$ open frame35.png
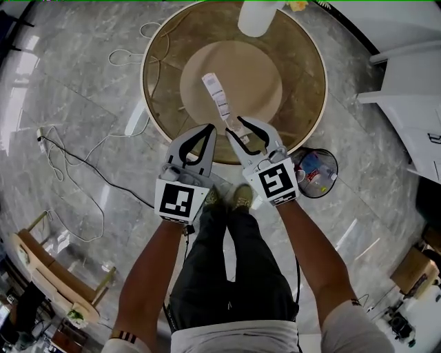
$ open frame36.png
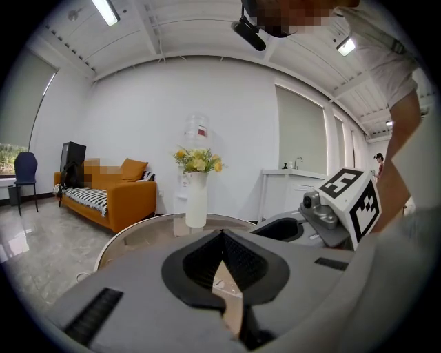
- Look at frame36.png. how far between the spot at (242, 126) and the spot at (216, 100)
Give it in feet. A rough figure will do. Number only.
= 2
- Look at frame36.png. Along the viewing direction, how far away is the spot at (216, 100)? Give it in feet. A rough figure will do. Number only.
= 4
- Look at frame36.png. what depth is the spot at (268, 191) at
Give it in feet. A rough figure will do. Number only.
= 4
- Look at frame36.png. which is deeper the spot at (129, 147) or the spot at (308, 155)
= spot at (308, 155)
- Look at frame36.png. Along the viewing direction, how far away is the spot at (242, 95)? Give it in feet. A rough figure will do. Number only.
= 4
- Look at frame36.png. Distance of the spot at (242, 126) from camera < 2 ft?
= no
